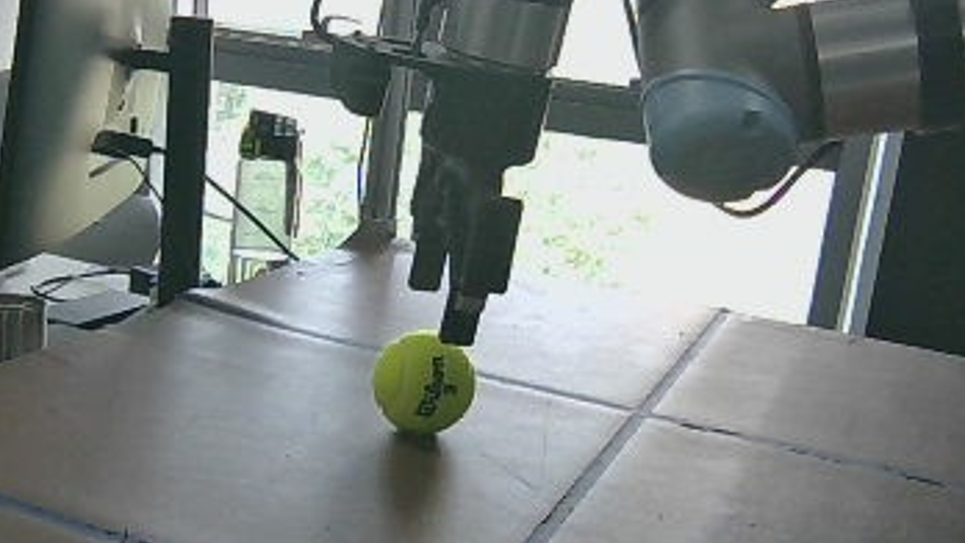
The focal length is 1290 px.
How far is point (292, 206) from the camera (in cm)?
143.3
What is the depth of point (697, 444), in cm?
89.4
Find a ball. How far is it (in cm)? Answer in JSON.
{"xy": [425, 380], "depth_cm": 82.0}
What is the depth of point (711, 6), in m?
0.68
